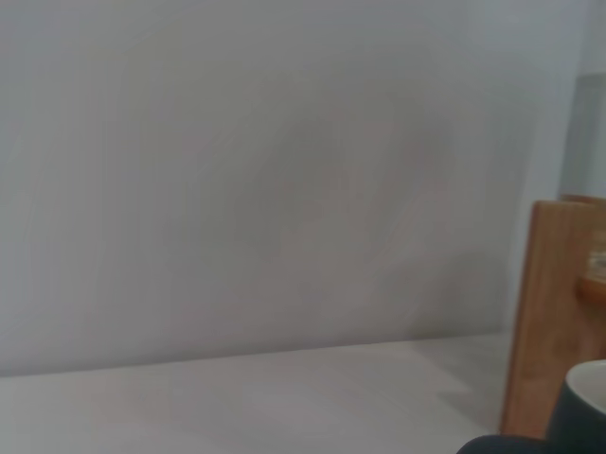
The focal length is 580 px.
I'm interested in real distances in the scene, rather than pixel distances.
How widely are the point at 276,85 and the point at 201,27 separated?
67 mm

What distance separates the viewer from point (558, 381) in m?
0.336

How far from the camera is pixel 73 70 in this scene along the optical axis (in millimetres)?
360

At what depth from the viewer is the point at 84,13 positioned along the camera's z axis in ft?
1.162

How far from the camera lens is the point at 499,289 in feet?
1.853

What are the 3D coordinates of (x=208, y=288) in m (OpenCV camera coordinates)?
(-0.066, 0.044, 0.435)

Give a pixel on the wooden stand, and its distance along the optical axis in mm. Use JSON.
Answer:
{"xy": [554, 313], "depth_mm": 328}

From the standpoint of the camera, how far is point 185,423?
1.101ft

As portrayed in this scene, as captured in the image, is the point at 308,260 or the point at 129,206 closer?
the point at 129,206

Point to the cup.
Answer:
[579,410]

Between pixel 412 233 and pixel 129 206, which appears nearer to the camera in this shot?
pixel 129 206

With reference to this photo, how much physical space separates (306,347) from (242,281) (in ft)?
0.284

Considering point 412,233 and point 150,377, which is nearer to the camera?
point 150,377

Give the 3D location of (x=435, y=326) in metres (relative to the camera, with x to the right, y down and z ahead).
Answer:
(0.129, 0.091, 0.541)

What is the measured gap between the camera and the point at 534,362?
0.331 meters

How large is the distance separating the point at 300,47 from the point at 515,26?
21.0 cm

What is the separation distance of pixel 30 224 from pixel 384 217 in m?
0.273

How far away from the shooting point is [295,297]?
1.540ft

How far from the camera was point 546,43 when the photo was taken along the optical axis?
1.730 ft
